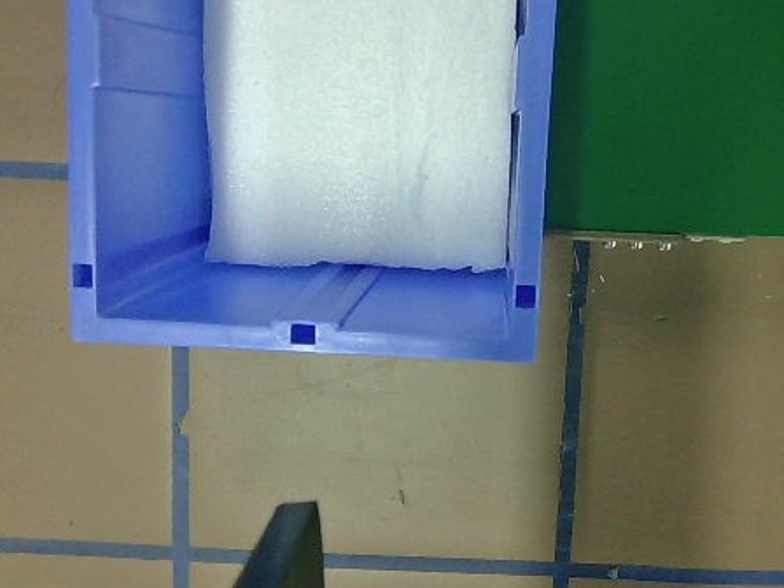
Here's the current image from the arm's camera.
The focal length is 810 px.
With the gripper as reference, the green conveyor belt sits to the right.
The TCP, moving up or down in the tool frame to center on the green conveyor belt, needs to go 10.0 cm up.
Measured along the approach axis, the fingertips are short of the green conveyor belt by 25.6 cm.
